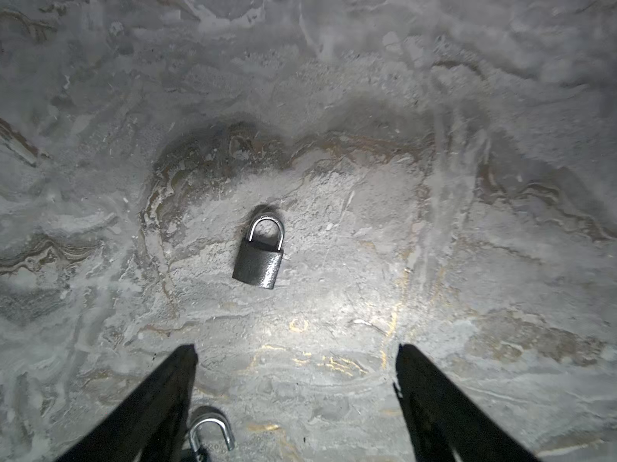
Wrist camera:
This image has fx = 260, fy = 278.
Please determine how far apart the point at (400, 77) and the small black padlock at pixel (258, 260) are. A rough figure will do. Tell me briefly.
The distance is about 16 cm.
From where this photo was taken, how far away is the small black padlock at pixel (258, 260)? A rough figure will do. Use a full sentence.
The camera is 19 cm from the small black padlock at pixel (258, 260).
How far away from the viewer does the point at (239, 438) sit? A rough figure will do. Tell me briefly.
I'd say 23 cm.
How far do you reckon the point at (239, 438) is from the point at (288, 397)? A rough figure will do. Tell me briefly.
The distance is about 5 cm.
